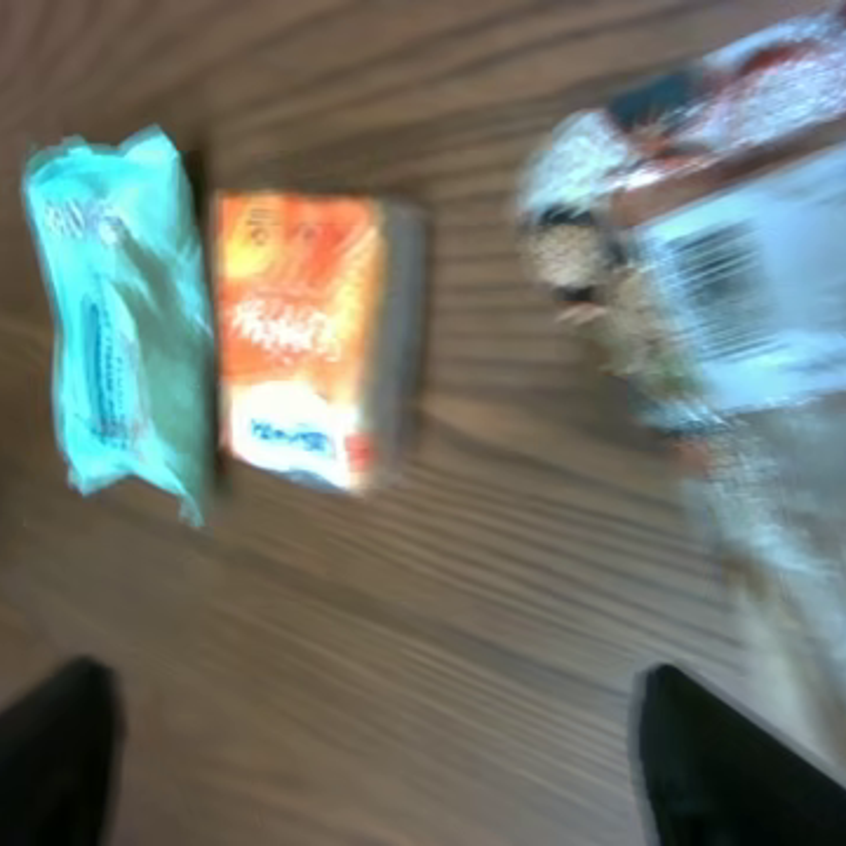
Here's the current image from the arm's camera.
1. check: width of the snack bag at column 320, row 254 < 0.021 meters? True or false?
False
2. How long is it, the snack bag at column 320, row 254? Use a full sentence.
The true length of the snack bag at column 320, row 254, not its pixel size, is 0.074 meters.
3. which one closer to camera, the teal packet at column 106, row 196 or the snack bag at column 320, row 254? Use a full sentence.
In this photo, of the teal packet at column 106, row 196 and the snack bag at column 320, row 254, the one closer to the camera is the snack bag.
